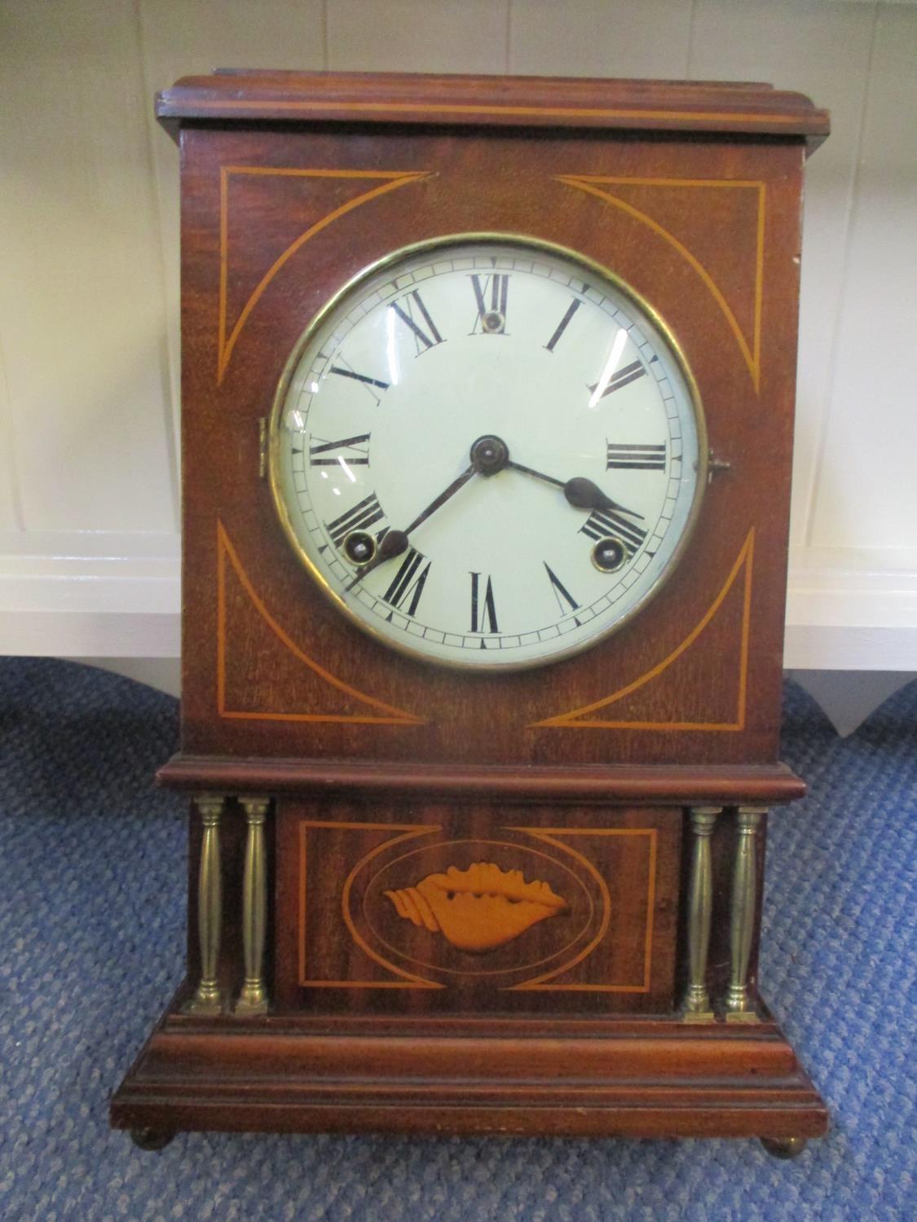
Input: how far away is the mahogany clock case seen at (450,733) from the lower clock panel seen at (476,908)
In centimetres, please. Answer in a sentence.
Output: As the crow flies, the lower clock panel seen at (476,908) to the mahogany clock case seen at (450,733) is 6.3 cm.
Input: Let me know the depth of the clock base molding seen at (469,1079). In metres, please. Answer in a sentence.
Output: The clock base molding seen at (469,1079) has a depth from the camera of 0.440 m.
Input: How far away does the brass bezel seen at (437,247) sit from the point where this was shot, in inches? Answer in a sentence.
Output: The brass bezel seen at (437,247) is at a depth of 17.0 in.
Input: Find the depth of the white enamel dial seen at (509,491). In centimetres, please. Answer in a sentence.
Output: Along the camera's viewing axis, the white enamel dial seen at (509,491) is 44.3 cm out.
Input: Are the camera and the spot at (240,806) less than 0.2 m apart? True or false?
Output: False
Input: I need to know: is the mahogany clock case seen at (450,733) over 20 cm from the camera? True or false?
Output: True
